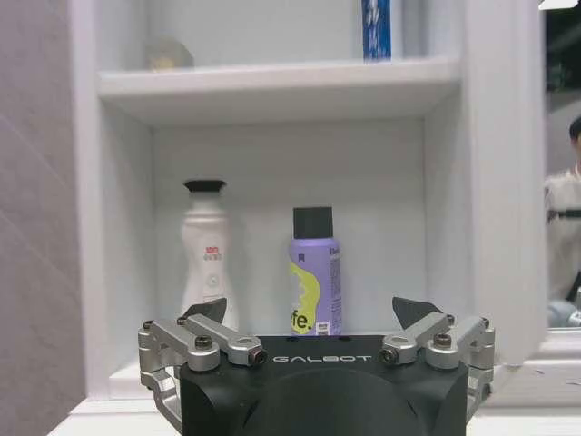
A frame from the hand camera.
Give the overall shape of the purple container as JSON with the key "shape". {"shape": "cylinder"}
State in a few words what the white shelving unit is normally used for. Storing and displaying items
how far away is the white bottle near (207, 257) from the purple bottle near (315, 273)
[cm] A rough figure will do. 9 centimeters.
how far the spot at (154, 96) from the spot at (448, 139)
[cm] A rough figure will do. 23 centimeters.
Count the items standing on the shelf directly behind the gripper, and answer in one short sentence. There are two items standing on that shelf.
